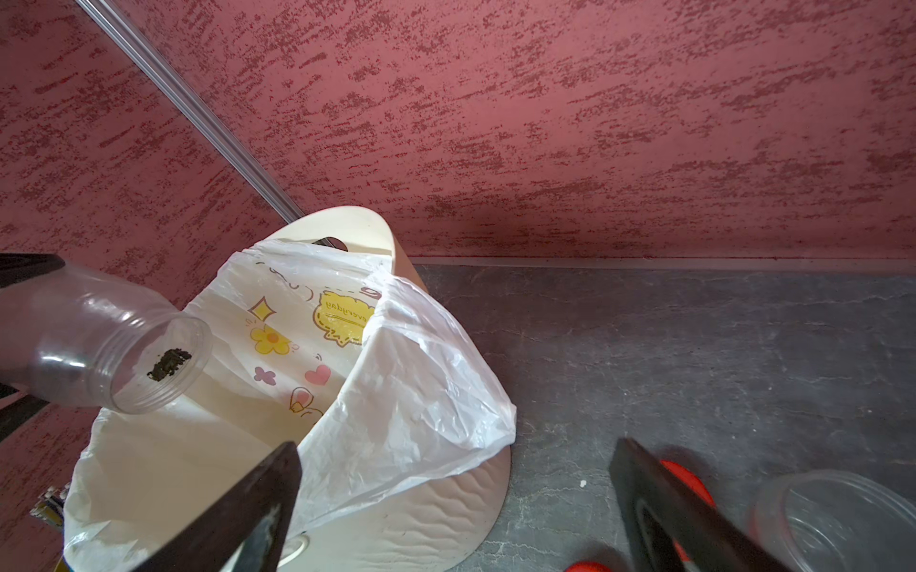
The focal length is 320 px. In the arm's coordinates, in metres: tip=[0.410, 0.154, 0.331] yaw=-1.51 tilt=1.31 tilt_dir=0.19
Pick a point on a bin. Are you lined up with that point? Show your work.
Bin: at (445, 500)
Where the gripper would land if lowered vertically: below the picture
Gap right in the picture: about -0.088 m
Gap up in the picture: about 0.039 m
Picture right, in the arm's axes = (cos(yaw), sin(yaw)) = (cos(-1.51), sin(-1.51)) = (0.061, -0.998)
Picture up, in the arm's axes = (-sin(yaw), cos(yaw)) = (0.998, 0.061)
Move = gap right * picture right + gap up * picture up = -0.088 * (0.061, -0.998) + 0.039 * (0.998, 0.061) = (0.034, 0.090) m
Target = tip + move = (0.410, 0.154) + (0.034, 0.090) = (0.444, 0.244) m
Length of the move = sqrt(0.034^2 + 0.090^2) = 0.096 m
Lined up (within 0.02 m)? 0.096 >= 0.02, so no
